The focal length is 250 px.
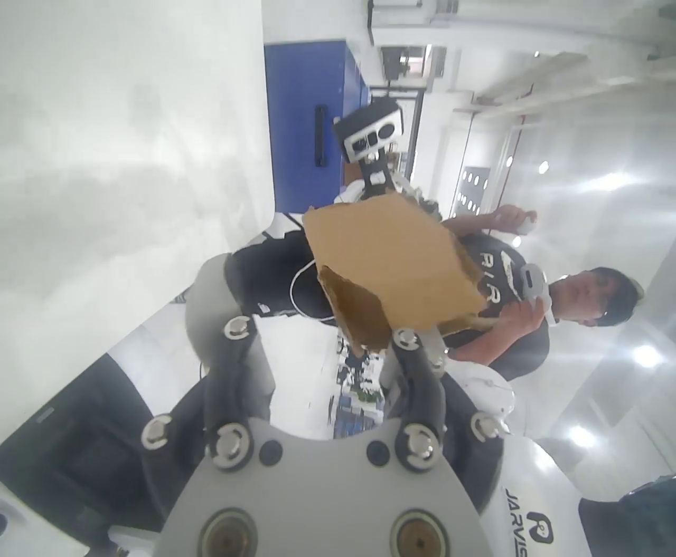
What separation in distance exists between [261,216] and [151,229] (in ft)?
0.986

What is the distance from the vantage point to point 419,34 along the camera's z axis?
4628 mm

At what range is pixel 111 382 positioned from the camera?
62.7 centimetres

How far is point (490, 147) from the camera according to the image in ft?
20.524

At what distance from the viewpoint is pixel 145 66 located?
10.17 inches

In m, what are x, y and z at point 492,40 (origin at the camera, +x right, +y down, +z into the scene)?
(3.048, -4.417, 4.260)

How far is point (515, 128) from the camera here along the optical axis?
5.929m

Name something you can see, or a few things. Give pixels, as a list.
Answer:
- carton (390, 252)

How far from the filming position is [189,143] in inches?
13.56

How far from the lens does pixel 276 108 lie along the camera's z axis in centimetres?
60.0

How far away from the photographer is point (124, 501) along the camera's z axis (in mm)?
572

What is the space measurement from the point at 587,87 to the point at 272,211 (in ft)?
22.292

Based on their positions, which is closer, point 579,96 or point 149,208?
point 149,208

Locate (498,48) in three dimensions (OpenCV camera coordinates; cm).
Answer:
(326.2, -441.6, 441.9)

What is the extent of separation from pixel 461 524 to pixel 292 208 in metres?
0.723

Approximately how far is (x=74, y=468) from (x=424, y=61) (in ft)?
26.301

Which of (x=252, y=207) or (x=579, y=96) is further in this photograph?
(x=579, y=96)

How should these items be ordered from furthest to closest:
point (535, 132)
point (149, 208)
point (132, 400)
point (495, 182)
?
point (495, 182) → point (535, 132) → point (132, 400) → point (149, 208)
